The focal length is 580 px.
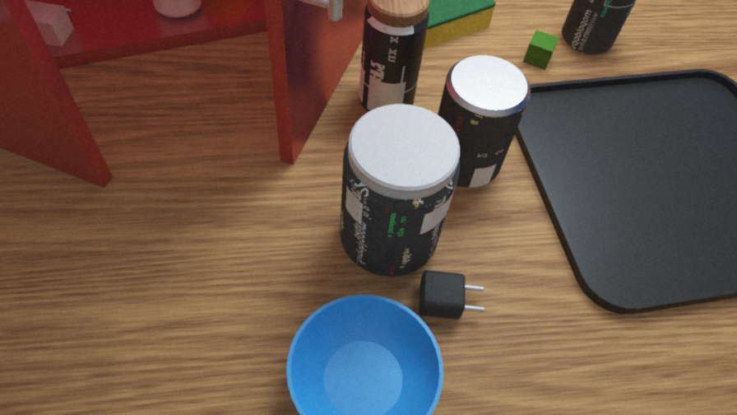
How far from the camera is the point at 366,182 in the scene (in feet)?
1.369

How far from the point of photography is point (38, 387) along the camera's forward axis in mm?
444

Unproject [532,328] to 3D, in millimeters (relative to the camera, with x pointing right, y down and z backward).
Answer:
(140, 103, -496)

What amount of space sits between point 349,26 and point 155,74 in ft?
0.718

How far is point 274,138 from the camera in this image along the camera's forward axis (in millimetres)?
595

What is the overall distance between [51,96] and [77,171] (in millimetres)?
108

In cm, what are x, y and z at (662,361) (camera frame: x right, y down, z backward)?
(24.7, 12.9, -48.7)

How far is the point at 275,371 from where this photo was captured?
462mm

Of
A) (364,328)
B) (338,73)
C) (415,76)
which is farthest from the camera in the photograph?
(338,73)

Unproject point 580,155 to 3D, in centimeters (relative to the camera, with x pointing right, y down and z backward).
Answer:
(22.0, -5.4, -60.4)

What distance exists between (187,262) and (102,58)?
28.0 centimetres

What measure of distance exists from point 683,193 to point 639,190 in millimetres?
45

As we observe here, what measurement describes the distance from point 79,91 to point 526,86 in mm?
456

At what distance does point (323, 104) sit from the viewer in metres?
0.610

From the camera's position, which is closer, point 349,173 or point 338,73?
point 349,173

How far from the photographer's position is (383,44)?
535 millimetres

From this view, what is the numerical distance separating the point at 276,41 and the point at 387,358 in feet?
0.870

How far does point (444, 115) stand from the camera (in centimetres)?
52.0

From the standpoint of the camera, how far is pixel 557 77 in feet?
2.204

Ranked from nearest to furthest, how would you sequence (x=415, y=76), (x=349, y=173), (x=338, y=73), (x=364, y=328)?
(x=349, y=173)
(x=364, y=328)
(x=415, y=76)
(x=338, y=73)

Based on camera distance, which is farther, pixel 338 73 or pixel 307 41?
pixel 338 73

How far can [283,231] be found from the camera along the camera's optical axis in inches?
21.03
